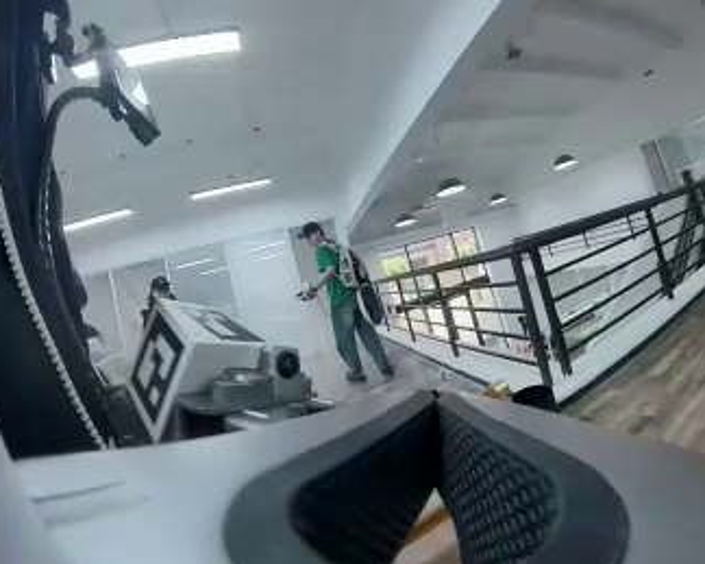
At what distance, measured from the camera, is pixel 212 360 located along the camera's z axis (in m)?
0.191

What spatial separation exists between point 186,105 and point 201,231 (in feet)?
7.768

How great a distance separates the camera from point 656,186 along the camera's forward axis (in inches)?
179.77

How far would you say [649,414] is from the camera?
1.148 meters

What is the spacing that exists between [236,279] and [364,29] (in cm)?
433.7

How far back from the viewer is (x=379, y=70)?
2.860 m

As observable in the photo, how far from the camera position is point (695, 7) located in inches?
73.46

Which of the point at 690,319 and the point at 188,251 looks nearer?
the point at 690,319

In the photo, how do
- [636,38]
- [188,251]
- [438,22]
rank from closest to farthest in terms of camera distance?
[438,22] → [636,38] → [188,251]

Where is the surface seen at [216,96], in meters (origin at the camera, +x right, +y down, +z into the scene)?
(-1.748, -2.143, 3.630)

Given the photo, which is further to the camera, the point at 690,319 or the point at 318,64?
the point at 318,64

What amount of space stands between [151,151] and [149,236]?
1.568m

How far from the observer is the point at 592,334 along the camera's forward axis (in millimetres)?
1847

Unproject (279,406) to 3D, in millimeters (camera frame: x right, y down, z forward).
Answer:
(-47, 78, 210)

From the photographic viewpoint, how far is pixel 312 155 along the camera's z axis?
573.7 centimetres

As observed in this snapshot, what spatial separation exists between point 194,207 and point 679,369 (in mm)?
6513

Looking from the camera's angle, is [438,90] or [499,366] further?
[499,366]

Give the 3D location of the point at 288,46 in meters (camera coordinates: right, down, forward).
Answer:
(-0.784, -2.369, 2.956)

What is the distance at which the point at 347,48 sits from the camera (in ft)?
10.137

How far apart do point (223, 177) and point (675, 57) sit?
8424 millimetres

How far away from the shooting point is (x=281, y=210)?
573.4 cm

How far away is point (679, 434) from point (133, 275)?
6.901 meters

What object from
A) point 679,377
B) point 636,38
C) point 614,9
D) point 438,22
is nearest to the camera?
point 679,377
